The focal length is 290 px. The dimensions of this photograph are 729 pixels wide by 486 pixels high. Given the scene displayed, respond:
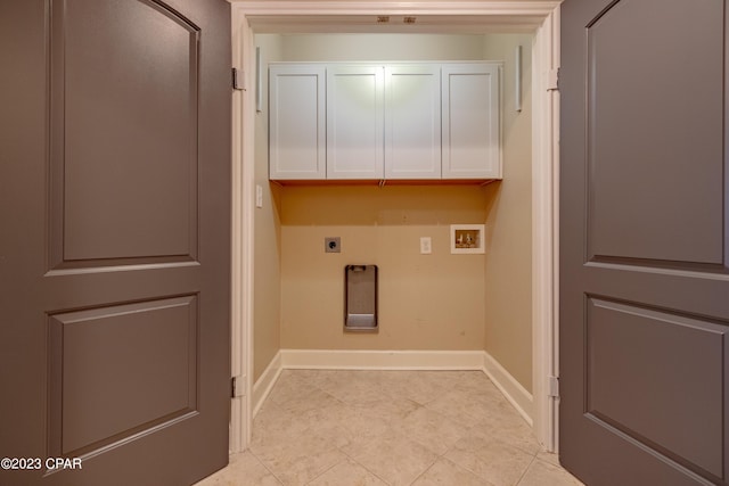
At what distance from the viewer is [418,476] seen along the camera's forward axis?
1218 millimetres

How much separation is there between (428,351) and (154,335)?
1861 mm

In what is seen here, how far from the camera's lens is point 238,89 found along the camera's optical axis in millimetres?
1300

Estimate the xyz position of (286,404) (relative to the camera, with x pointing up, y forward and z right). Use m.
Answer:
(-1.00, 1.77, -0.48)

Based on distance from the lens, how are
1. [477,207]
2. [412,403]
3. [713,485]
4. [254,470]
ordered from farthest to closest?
1. [477,207]
2. [412,403]
3. [254,470]
4. [713,485]

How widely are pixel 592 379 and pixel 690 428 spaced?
287mm

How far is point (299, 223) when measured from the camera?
233cm

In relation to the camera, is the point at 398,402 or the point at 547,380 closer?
the point at 547,380

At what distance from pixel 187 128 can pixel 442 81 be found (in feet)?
5.38

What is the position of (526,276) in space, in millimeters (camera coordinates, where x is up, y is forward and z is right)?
(-190, 1646, 934)

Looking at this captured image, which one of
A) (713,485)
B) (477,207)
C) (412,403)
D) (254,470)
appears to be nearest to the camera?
(713,485)

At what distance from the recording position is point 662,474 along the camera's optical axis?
938 mm

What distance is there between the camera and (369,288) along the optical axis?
7.66ft

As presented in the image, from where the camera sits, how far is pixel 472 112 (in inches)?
77.9

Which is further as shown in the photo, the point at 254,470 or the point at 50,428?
the point at 254,470

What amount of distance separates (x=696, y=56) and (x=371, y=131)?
1.50m

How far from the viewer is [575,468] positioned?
121cm

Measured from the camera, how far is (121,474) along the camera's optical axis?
1.01 metres

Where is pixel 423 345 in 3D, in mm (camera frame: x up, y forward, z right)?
(-824, 2299, 472)

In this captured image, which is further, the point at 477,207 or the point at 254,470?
the point at 477,207

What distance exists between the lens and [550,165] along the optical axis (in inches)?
51.9

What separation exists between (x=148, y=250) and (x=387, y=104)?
168cm

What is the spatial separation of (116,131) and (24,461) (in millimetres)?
1063
